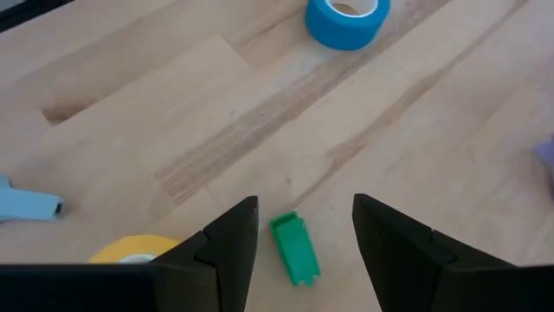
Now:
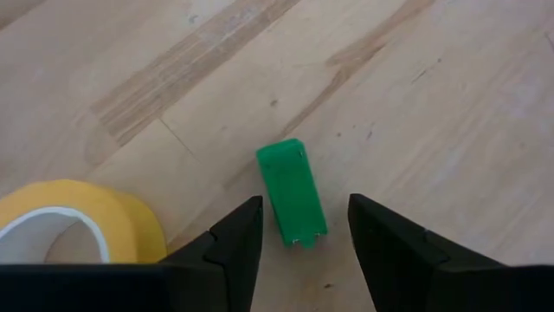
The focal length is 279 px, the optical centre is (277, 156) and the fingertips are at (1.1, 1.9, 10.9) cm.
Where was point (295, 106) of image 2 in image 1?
[303, 185]
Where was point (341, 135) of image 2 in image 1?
[334, 208]
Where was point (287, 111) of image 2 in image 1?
[298, 188]
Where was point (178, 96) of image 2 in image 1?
[221, 171]
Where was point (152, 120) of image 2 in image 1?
[201, 188]
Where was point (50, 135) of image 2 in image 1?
[124, 194]
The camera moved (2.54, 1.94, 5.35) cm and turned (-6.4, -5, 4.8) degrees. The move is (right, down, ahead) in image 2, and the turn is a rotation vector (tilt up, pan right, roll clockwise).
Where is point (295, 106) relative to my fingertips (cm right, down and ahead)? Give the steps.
In image 1: (303, 185)
Lens distortion: small
Without the rotation = (303, 185) rotated by (6.4, 5, -4.8) degrees = (329, 151)
Parallax in y = 151 - 106 = 45 px
Pixels from centre = 151 - 156 = -5 px
Depth = (focal length * move down - pixels from centre * move ahead) / parallax = (279 * 1.94 - (-5) * 5.35) / 45 = (541.26 - (-26.75)) / 45 = 568.01 / 45 = 12.6 cm
Right of the camera = (x - centre x) * depth / focal length = (295 - 277) * 12.6 / 279 = 0.8 cm
Down from the camera = (y - centre y) * depth / focal length = (106 - 156) * 12.6 / 279 = -2.3 cm
Offset = (right, down, depth) - fingertips = (0.8, -2.3, 12.6) - (1.1, 1.9, 10.9) = (-0.3, -4.2, 1.7) cm
Between the fingers? no
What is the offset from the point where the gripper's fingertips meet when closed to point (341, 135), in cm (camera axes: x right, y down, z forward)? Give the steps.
In image 1: (334, 208)
Lens distortion: small
Without the rotation = (334, 208) rotated by (6.4, 5, -4.8) degrees = (362, 171)
Parallax in y = 171 - 135 = 36 px
Pixels from centre = 171 - 156 = 15 px
Depth = (focal length * move down - pixels from centre * move ahead) / parallax = (279 * 1.94 - 15 * 5.35) / 36 = (541.26 - 80.25) / 36 = 461.01 / 36 = 12.8 cm
Right of the camera = (x - centre x) * depth / focal length = (341 - 277) * 12.8 / 279 = 2.9 cm
Down from the camera = (y - centre y) * depth / focal length = (135 - 156) * 12.8 / 279 = -1.0 cm
Offset = (right, down, depth) - fingertips = (2.9, -1.0, 12.8) - (1.1, 1.9, 10.9) = (1.8, -2.9, 1.9) cm
Between the fingers? no
